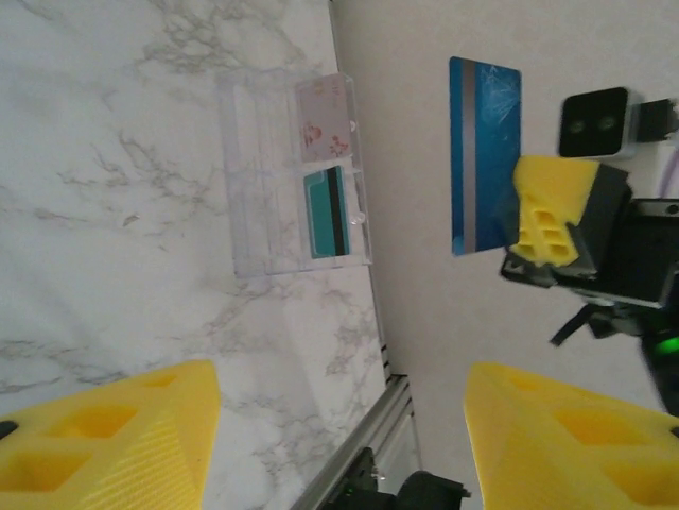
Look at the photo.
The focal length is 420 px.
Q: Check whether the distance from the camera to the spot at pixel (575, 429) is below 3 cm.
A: No
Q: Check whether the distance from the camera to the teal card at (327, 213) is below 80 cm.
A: Yes
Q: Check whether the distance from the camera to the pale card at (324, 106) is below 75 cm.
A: Yes
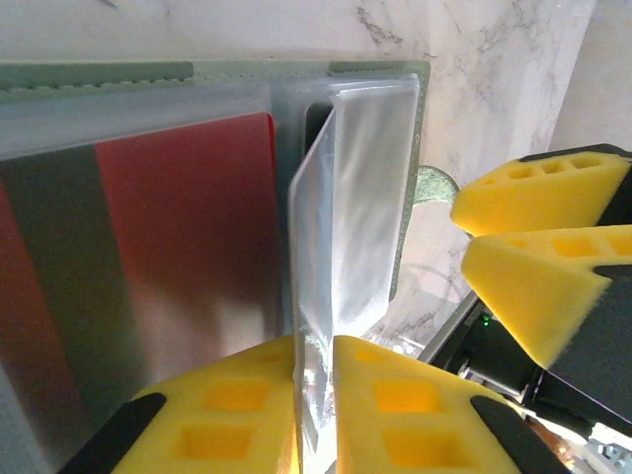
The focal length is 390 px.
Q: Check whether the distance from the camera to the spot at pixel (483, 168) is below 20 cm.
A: No
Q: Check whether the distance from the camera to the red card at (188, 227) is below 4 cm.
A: No
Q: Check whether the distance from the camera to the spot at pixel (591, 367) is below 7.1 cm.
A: No
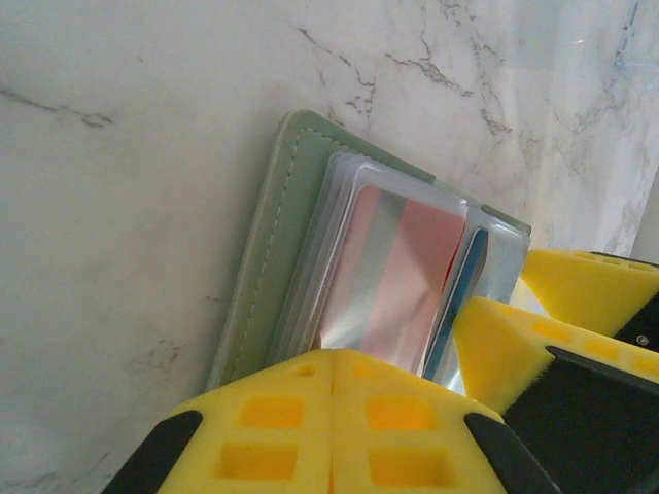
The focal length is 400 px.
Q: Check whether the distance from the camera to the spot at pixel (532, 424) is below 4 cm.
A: No
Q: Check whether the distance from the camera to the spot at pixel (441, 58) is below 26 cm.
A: Yes
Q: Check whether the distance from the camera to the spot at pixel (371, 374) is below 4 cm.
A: No
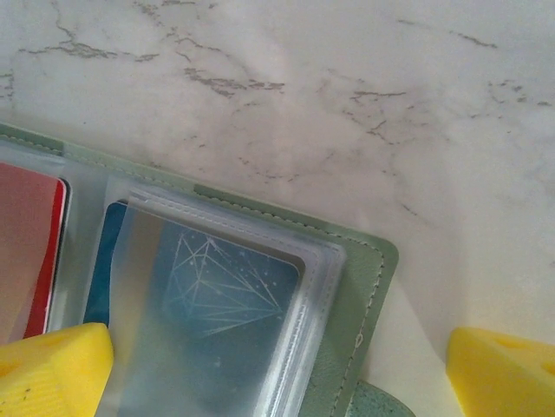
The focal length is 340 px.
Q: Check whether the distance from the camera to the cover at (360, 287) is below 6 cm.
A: No
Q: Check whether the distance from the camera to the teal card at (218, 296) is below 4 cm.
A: No
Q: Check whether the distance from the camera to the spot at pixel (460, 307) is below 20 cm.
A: Yes
